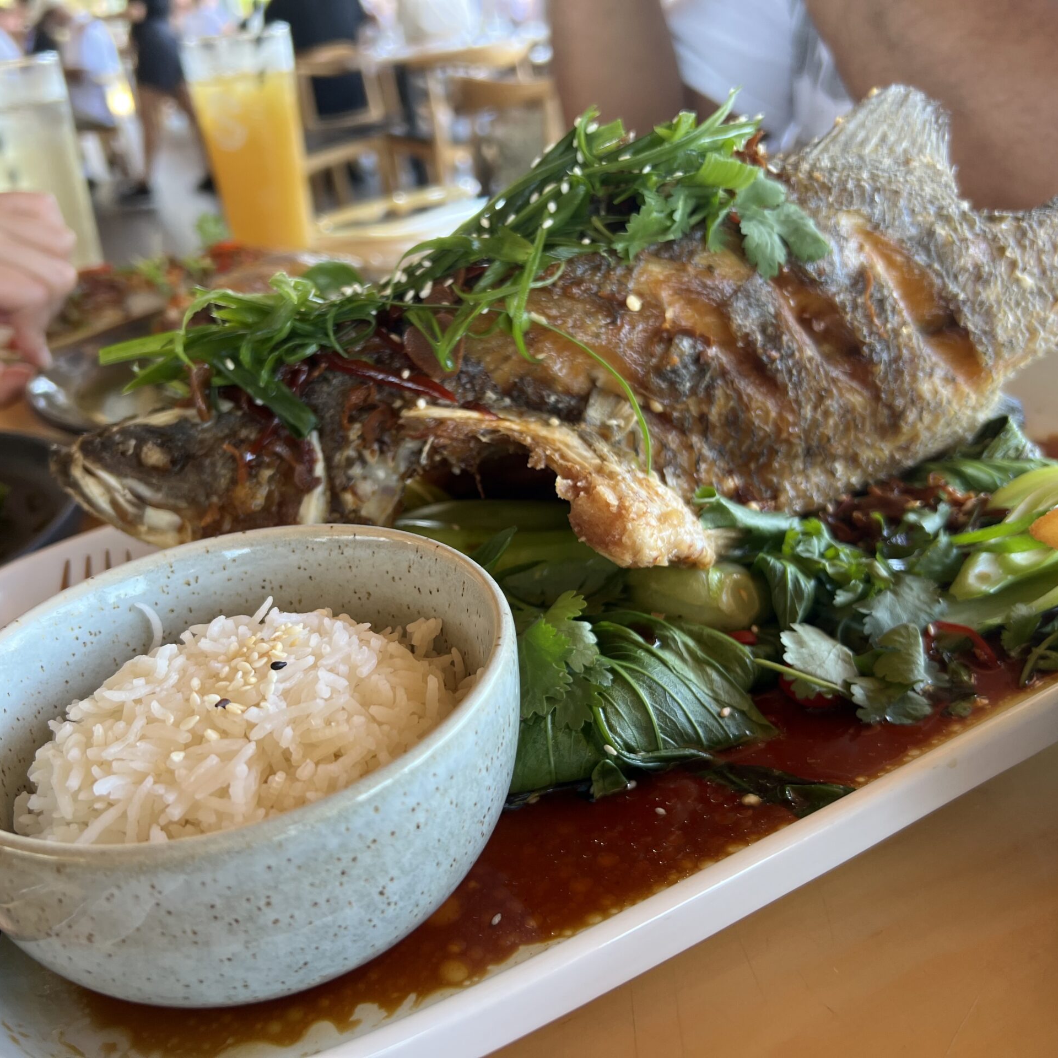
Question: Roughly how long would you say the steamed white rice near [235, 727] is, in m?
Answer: 0.094m

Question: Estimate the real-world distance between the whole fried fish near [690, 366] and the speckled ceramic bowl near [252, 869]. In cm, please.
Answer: 19.3cm

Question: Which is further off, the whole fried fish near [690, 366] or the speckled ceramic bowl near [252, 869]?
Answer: the whole fried fish

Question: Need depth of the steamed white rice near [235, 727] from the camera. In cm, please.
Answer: 23.4cm

